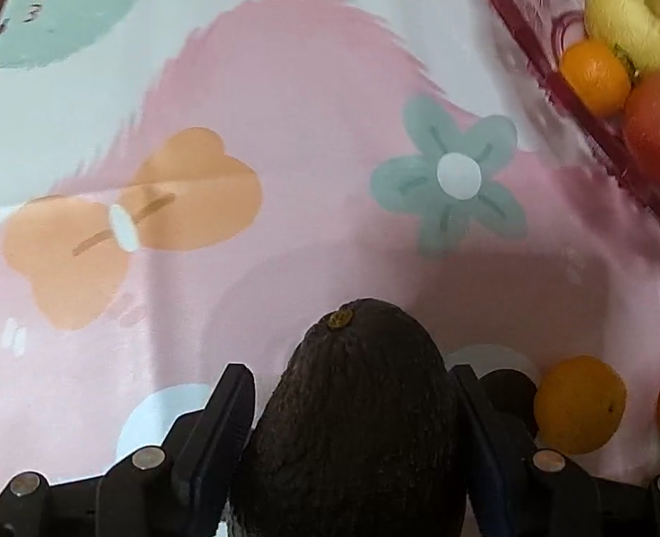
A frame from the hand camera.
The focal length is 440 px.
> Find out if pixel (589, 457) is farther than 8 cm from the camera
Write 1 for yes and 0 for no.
1
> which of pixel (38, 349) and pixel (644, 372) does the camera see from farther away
pixel (644, 372)
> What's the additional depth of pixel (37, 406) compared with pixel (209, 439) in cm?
6.1
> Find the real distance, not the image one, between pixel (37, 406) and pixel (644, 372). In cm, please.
28.1
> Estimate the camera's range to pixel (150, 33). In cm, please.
17.0
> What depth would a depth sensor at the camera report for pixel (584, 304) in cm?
17.8
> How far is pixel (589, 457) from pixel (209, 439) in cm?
18.0
